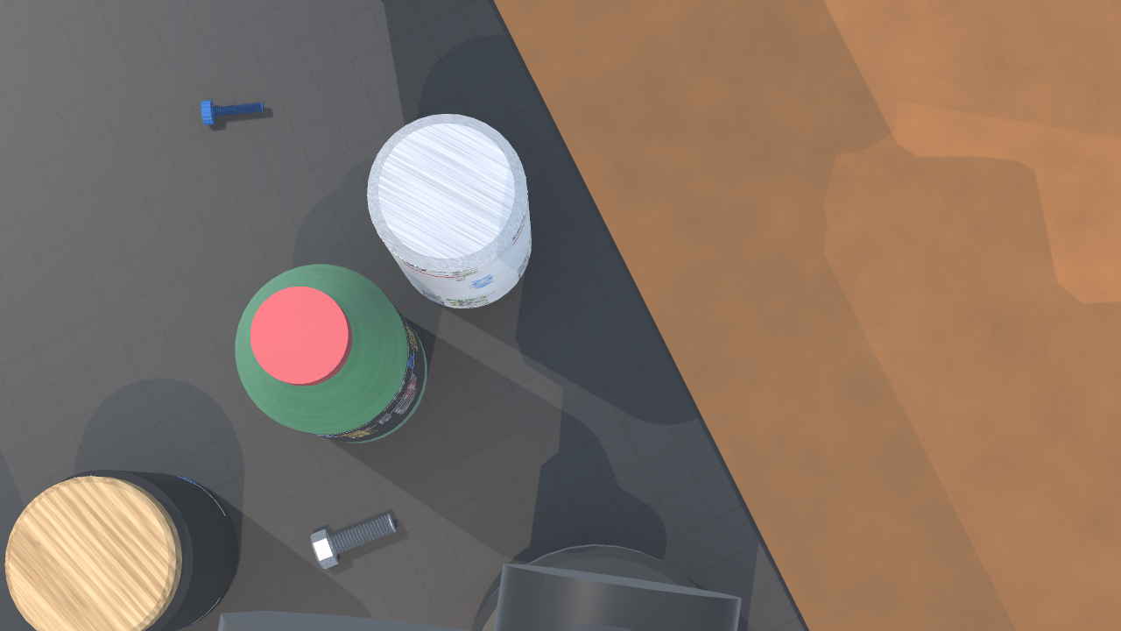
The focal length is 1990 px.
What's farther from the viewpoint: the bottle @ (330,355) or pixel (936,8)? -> Pixel (936,8) is the farther one.
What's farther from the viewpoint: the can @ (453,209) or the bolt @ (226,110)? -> The bolt is the farther one.
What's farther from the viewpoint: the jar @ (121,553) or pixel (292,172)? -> Pixel (292,172) is the farther one.
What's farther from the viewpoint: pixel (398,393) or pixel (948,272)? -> Pixel (948,272) is the farther one.
